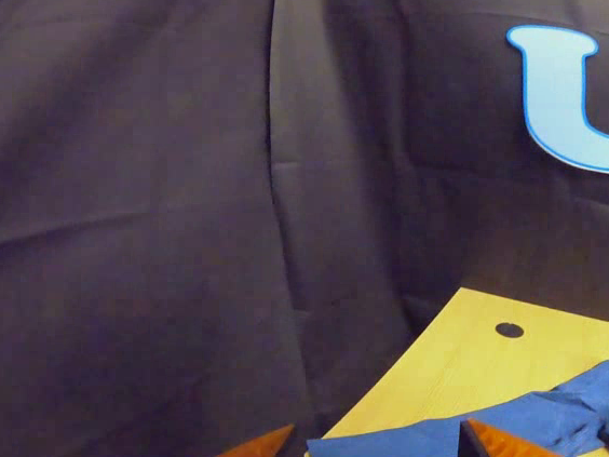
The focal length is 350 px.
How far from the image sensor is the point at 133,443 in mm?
436

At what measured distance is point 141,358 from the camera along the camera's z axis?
1.565 ft

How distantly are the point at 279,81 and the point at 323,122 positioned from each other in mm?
130

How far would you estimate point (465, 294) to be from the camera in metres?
0.627

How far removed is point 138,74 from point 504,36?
61.9cm

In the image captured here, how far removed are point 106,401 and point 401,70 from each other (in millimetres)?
842

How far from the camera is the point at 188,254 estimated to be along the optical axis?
542mm

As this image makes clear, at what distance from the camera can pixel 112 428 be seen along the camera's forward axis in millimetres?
421

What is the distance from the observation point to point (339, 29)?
0.614 meters

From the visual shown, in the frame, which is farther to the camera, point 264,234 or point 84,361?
point 264,234

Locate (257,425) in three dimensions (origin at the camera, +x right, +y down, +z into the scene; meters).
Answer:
(-0.115, 0.437, 0.589)

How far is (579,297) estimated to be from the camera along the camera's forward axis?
498mm

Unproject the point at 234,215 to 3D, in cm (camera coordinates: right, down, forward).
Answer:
(-12.1, -2.8, 59.3)

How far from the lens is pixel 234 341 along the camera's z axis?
580 mm

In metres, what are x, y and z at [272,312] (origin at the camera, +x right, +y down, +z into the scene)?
(-0.063, 0.176, 0.628)

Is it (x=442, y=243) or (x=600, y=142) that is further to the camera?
(x=442, y=243)

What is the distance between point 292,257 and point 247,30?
0.531 m

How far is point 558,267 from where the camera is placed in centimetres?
51.8

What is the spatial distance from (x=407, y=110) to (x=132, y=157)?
19.61 inches

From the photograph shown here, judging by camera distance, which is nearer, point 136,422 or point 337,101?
point 136,422

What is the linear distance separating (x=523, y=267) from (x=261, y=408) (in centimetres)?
61.3
